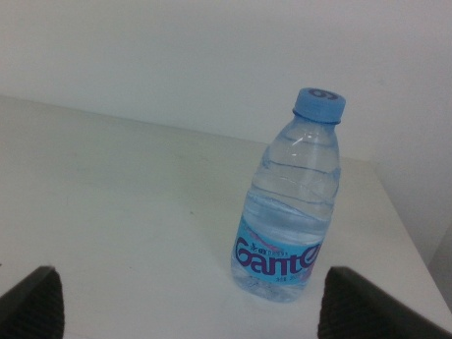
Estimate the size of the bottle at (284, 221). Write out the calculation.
Actual size ≈ 16.5 cm
Edge pixels: (265, 297), (318, 90)
Apparent size = sqrt((318 - 265)^2 + (297 - 90)^2) = 214 px
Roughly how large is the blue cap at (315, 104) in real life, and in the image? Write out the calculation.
Actual size ≈ 3.0 cm
Edge pixels: (298, 98), (342, 113)
Apparent size = sqrt((342 - 298)^2 + (113 - 98)^2) = 46 px
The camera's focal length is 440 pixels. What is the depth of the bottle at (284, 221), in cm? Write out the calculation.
Distance = focal length * actual size / apparent size = 440 * 16.5 / 214 = 33.9 cm
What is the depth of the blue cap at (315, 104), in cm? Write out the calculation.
Distance = focal length * actual size / apparent size = 440 * 3.0 / 46 = 28.7 cm
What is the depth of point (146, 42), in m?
0.605
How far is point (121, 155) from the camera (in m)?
0.546
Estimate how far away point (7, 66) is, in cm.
64.9
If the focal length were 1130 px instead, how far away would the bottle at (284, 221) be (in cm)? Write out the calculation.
Distance = focal length * actual size / apparent size = 1130 * 16.5 / 214 = 87.1 cm
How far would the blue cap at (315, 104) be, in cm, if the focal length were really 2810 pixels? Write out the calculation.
Distance = focal length * actual size / apparent size = 2810 * 3.0 / 46 = 183.3 cm
